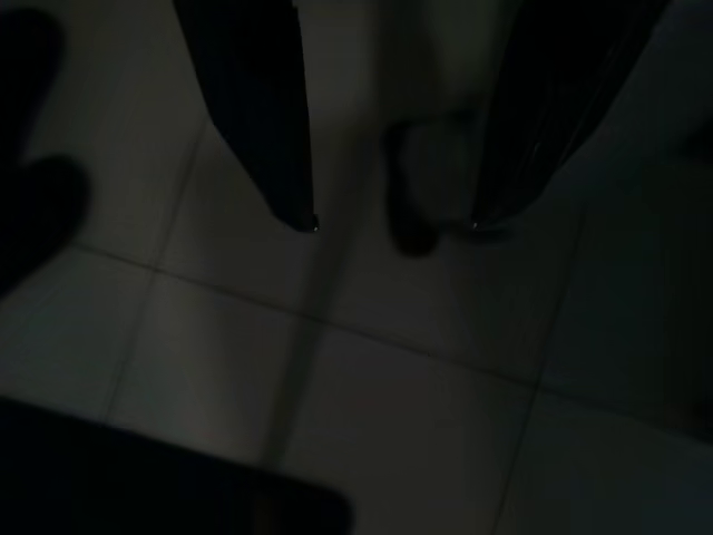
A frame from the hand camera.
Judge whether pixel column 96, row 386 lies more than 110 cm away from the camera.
No.
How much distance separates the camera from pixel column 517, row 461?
Looks like 68.4 cm.
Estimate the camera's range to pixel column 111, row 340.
Close to 66.7 cm.
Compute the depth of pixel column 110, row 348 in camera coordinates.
Approximately 66.7 cm.
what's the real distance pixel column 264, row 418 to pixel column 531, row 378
Estimated: 41.4 cm.
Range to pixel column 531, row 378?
68.0 cm, roughly.
